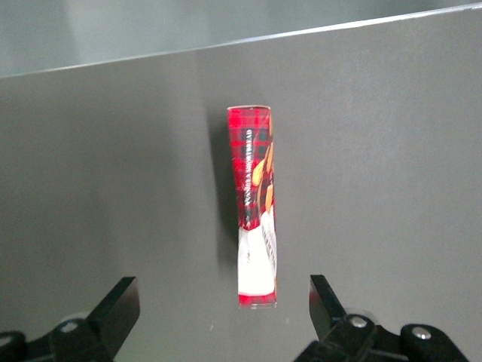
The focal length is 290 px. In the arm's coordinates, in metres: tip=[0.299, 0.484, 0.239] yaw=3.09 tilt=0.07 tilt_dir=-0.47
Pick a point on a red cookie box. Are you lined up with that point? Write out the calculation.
Red cookie box: at (256, 208)
Where the gripper would land: (238, 219)
Gap right in the picture ≈ 0.019 m
Gap up in the picture ≈ 0.010 m
Picture right, in the arm's axes = (cos(yaw), sin(yaw)) = (cos(3.09), sin(3.09)) = (-0.999, 0.052)
Picture up, in the arm's axes = (-sin(yaw), cos(yaw)) = (-0.052, -0.999)
Move = gap right · picture right + gap up · picture up = 0.019 · (-0.999, 0.052) + 0.010 · (-0.052, -0.999) = (-0.020, -0.009) m
Target = tip + move = (0.299, 0.484) + (-0.020, -0.009) = (0.279, 0.475) m
Distance to move = √((-0.020)² + (-0.009)²) = 0.022 m
Lined up (within 0.02 m)? 0.022 ≥ 0.02, so no
